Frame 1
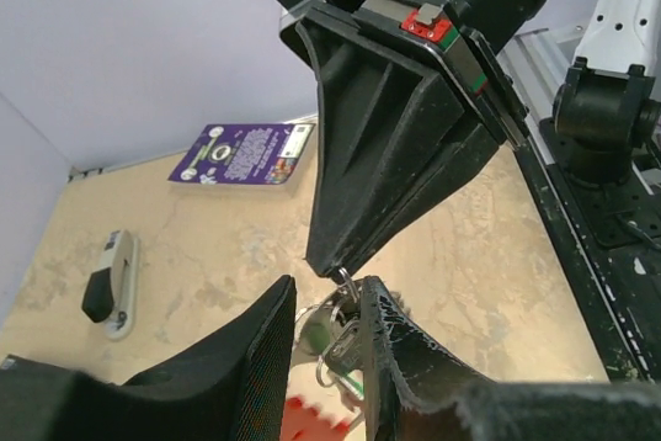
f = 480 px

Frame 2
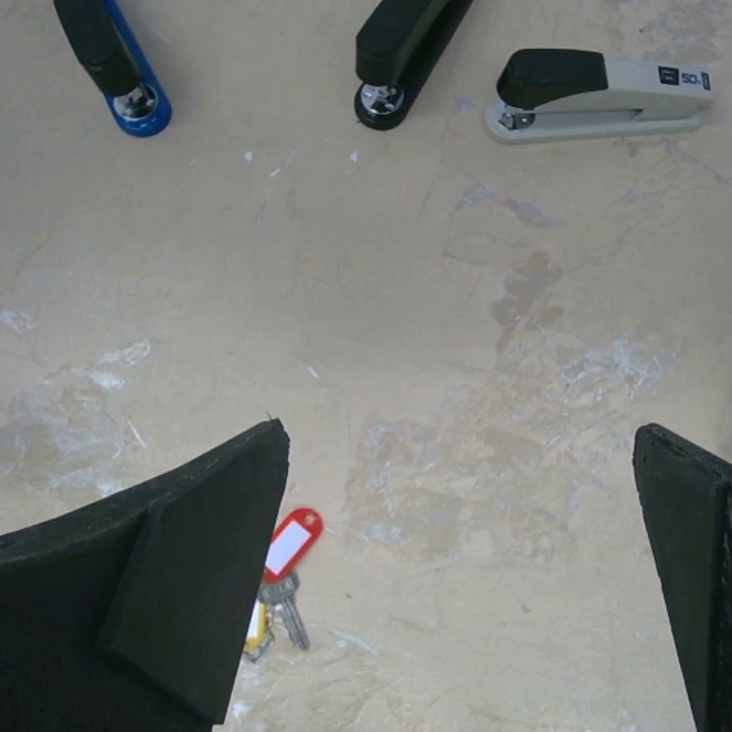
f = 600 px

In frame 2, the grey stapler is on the right.
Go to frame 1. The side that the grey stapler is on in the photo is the left.
